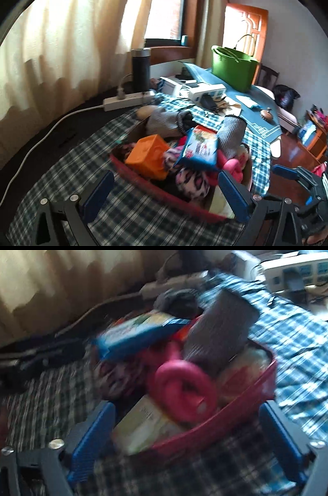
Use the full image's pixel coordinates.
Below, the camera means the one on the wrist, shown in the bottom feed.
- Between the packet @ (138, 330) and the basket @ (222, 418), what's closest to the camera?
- It's the basket.
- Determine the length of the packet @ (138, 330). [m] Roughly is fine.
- It comes to about 0.09 m.
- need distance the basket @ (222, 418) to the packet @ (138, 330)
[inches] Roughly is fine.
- Close to 4 in.
